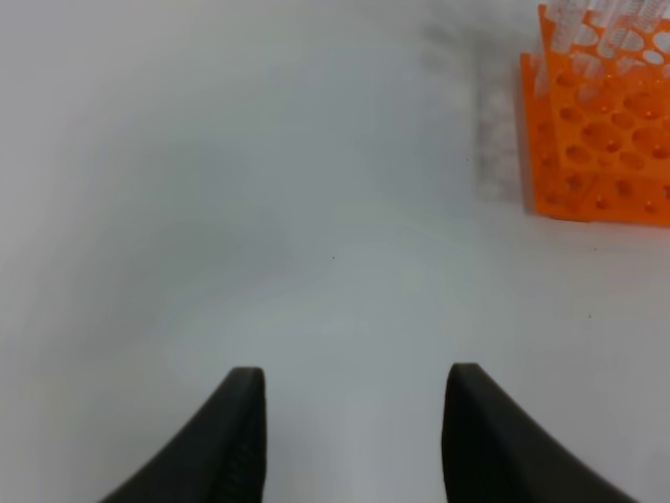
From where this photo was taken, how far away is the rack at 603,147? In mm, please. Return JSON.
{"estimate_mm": 432}

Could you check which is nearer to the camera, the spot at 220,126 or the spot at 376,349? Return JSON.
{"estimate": "spot at 376,349"}

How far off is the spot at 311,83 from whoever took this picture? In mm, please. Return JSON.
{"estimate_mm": 518}

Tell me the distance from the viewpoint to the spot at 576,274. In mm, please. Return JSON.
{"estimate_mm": 440}

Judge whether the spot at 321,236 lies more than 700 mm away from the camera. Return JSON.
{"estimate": false}

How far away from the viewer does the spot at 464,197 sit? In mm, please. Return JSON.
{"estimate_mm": 469}

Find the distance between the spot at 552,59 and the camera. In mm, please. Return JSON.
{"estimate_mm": 483}

